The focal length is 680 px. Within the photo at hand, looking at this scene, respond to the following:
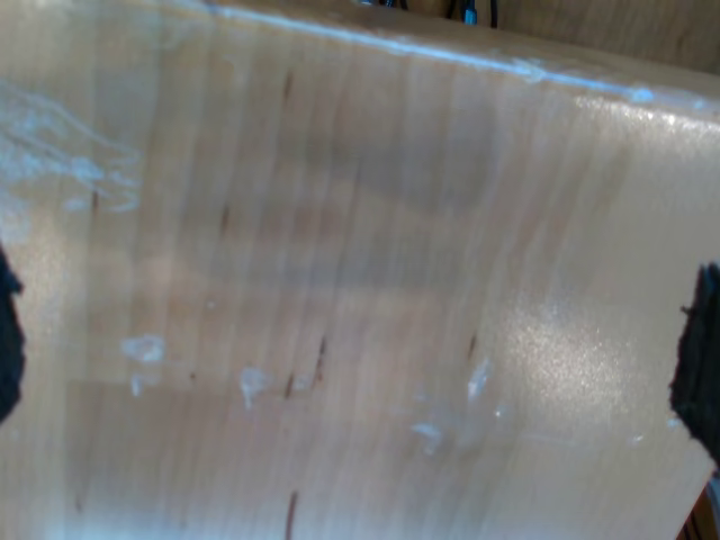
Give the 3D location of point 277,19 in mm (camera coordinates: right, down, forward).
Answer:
(-10, -28, 79)

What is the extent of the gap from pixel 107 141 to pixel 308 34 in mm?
27

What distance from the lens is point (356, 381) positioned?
10.0cm

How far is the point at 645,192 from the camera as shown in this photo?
0.301 ft

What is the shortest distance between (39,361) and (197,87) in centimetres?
4.4

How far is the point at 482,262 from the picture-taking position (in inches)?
3.70

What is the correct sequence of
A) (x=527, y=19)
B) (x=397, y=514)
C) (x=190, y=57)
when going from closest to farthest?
(x=190, y=57), (x=397, y=514), (x=527, y=19)

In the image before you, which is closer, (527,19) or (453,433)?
(453,433)

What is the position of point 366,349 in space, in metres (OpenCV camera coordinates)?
(0.000, 0.012, 0.098)

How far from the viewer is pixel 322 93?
0.082m

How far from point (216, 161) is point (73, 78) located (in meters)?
0.018

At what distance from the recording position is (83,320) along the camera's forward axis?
0.092 meters

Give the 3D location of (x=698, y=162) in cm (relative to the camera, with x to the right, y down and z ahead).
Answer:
(4.3, -1.4, 9.1)

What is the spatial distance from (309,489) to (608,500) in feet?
0.162

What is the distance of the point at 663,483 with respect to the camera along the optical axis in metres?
0.114

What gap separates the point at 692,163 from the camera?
0.297 feet

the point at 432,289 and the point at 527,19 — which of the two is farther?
the point at 527,19

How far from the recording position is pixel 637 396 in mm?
106

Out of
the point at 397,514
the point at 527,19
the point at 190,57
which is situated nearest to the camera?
the point at 190,57

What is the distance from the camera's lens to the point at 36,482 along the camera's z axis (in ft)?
0.337

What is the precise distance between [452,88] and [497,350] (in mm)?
39

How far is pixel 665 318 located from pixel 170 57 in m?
0.076
